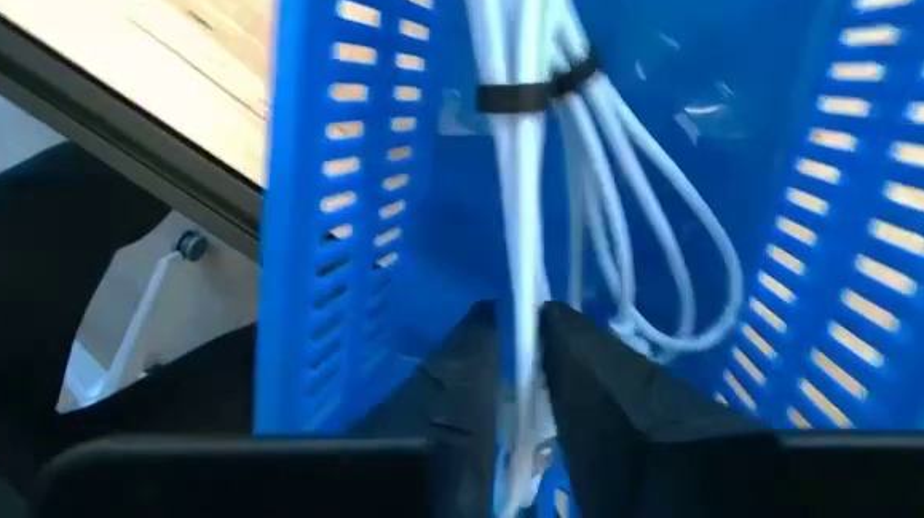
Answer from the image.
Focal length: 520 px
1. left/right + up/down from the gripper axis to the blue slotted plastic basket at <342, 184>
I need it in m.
Left by 0.039 meters and up by 0.027 meters
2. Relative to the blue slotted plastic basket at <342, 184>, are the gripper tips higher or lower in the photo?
Lower
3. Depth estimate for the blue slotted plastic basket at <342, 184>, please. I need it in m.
Approx. 0.110 meters
